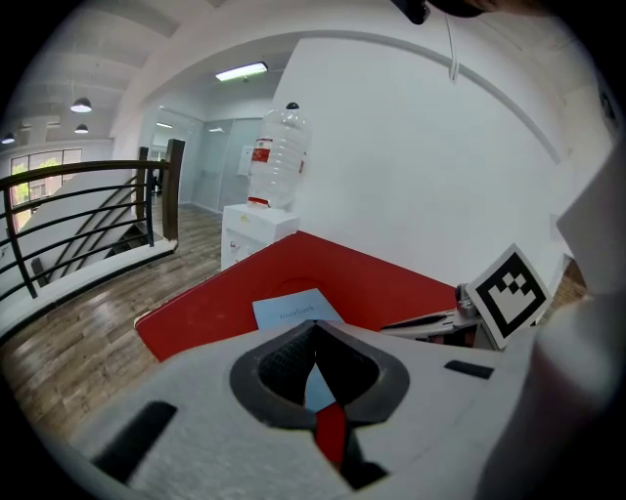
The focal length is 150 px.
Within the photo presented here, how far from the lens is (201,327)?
0.19 metres

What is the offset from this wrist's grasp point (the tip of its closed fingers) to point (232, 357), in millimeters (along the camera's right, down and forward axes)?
(-44, -4, -57)

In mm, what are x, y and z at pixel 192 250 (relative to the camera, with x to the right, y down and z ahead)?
(-1575, 13, 1611)

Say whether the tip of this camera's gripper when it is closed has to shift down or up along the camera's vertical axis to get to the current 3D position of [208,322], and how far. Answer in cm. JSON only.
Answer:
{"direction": "down", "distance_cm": 7.1}

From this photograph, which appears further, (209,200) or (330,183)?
(209,200)

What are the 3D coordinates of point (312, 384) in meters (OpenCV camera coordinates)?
(-0.001, 0.184, 0.159)

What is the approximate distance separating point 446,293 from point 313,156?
3.284 ft

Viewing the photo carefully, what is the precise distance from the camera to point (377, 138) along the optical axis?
2.024ft

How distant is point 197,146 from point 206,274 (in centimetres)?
419.4

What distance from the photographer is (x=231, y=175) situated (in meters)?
3.03

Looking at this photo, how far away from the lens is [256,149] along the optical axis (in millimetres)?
546

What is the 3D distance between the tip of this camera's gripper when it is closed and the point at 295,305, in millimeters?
201

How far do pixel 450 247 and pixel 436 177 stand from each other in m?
0.39

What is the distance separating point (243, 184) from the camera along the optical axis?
302.2 cm

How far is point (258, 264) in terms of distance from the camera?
1.367 ft

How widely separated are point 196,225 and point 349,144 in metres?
2.92

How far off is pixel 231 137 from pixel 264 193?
3711 millimetres

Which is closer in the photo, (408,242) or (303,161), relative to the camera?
(303,161)

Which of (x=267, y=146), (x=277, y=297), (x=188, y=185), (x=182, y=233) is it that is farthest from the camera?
(x=188, y=185)

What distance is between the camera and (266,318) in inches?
9.61

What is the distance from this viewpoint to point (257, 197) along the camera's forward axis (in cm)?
62.6

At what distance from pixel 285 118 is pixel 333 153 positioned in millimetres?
300

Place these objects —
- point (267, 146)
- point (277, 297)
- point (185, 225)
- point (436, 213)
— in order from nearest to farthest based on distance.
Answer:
point (277, 297)
point (267, 146)
point (436, 213)
point (185, 225)

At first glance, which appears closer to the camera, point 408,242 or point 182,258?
point 408,242

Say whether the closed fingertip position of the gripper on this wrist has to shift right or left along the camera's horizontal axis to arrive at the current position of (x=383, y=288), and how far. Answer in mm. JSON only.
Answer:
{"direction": "right", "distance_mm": 241}

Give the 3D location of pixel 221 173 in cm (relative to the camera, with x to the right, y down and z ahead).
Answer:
(-227.0, -189.4, 308.0)

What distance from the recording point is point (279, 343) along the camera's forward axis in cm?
6.9
